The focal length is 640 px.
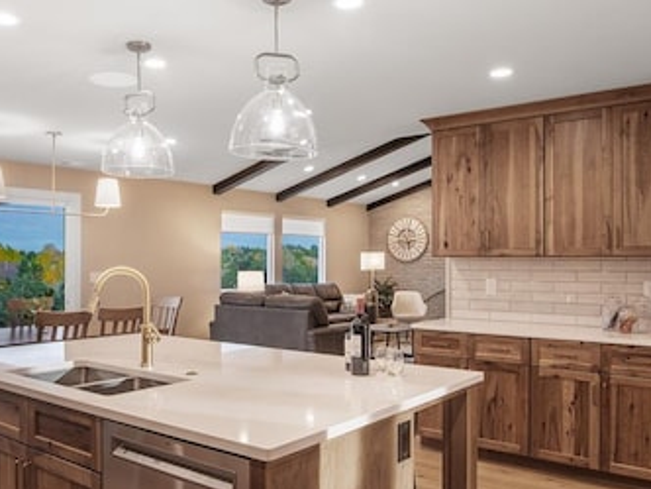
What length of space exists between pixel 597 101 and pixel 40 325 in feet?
13.2

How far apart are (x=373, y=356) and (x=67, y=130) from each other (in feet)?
12.2

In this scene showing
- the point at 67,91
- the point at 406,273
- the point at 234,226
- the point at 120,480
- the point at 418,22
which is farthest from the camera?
the point at 406,273

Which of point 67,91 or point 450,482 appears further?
point 67,91

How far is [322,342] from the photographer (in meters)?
6.52

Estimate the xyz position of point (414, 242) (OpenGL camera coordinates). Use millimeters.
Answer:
(1520, 24, -11491)

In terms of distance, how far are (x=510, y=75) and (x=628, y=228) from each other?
126cm

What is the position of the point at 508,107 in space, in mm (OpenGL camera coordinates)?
(1272, 964, -4730)

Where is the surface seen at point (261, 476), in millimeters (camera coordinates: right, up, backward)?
(-158, -566, -1544)

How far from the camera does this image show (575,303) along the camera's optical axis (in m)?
4.75

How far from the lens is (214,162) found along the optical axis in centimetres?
705

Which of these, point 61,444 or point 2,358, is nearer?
point 61,444

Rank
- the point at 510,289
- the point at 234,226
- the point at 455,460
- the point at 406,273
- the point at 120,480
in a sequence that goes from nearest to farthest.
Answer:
the point at 120,480 < the point at 455,460 < the point at 510,289 < the point at 234,226 < the point at 406,273

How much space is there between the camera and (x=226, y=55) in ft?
11.4

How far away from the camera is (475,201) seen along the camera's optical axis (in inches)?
193

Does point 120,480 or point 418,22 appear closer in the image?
point 120,480

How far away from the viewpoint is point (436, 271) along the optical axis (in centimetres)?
1129

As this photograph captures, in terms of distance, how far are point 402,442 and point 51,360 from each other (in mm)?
1570

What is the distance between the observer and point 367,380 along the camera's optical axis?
238 centimetres

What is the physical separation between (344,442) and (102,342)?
74.2 inches

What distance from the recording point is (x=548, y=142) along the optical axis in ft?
15.2

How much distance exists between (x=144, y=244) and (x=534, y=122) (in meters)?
4.73

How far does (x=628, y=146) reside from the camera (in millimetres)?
4332
